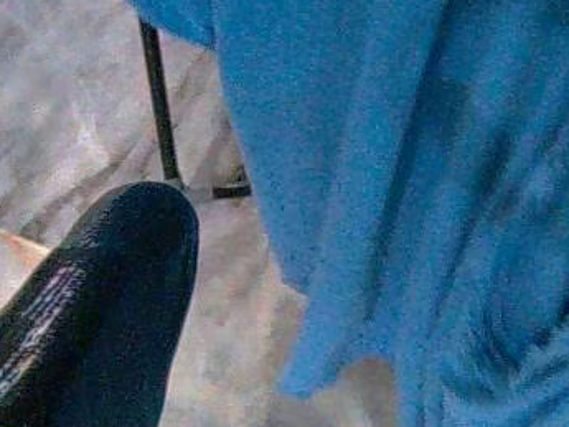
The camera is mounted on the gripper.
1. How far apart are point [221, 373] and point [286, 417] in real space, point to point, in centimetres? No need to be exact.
Approximately 8 cm.
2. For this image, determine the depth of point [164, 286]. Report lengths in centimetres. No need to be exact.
Approximately 9 cm.
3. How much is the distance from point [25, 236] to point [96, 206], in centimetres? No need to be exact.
Approximately 75 cm.
